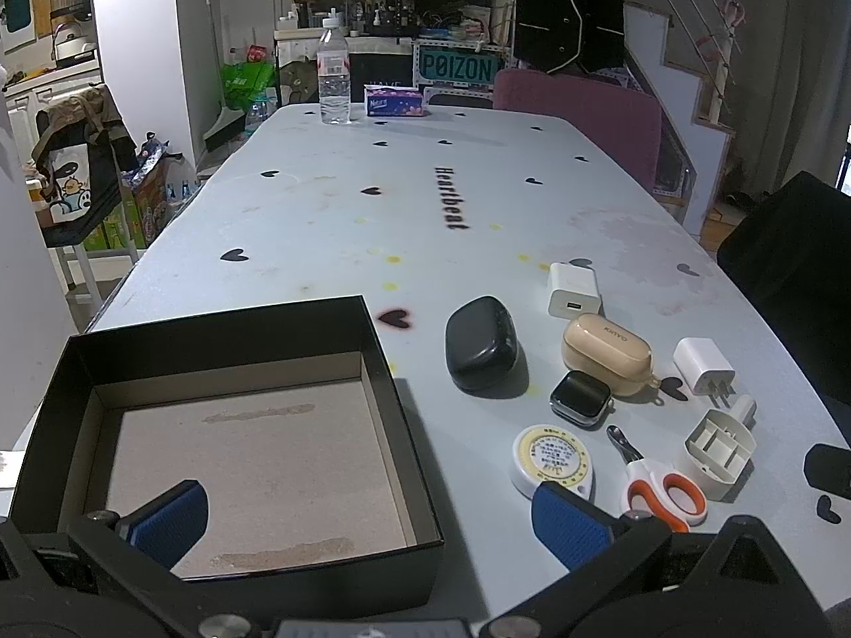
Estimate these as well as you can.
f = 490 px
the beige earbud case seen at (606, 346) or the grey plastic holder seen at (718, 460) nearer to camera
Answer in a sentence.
Of the beige earbud case seen at (606, 346) and the grey plastic holder seen at (718, 460), the camera is closer to the grey plastic holder.

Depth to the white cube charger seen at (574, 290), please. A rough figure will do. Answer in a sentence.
The white cube charger seen at (574, 290) appears at a camera distance of 39 centimeters.

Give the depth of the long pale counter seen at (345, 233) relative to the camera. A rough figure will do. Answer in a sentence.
In this image, the depth of the long pale counter seen at (345, 233) is roughly 52 centimeters.

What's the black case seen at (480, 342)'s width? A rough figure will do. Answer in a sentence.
Width-wise, the black case seen at (480, 342) comes in at 5 centimeters.

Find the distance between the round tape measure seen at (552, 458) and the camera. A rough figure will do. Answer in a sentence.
Measured from the camera, the round tape measure seen at (552, 458) is 27 centimeters away.

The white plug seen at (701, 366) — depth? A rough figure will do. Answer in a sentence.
From the lens, the white plug seen at (701, 366) is about 32 centimeters away.

